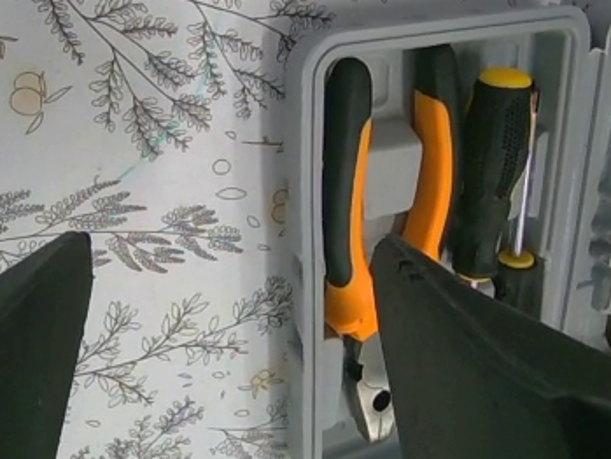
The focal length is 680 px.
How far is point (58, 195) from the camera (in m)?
0.219
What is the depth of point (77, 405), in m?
0.247
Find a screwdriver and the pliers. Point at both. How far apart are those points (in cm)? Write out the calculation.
Screwdriver: pixel (496, 123), depth ≈ 23.9 cm
Pliers: pixel (349, 97), depth ≈ 21.8 cm
Offset across the image ≈ 5.6 cm
Depth offset = 23.9 - 21.8 = 2.1 cm
Straight-line distance = √(offset across the image² + depth offset²) = √(5.6² + 2.1²) = 6.0 cm
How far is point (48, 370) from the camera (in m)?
0.117
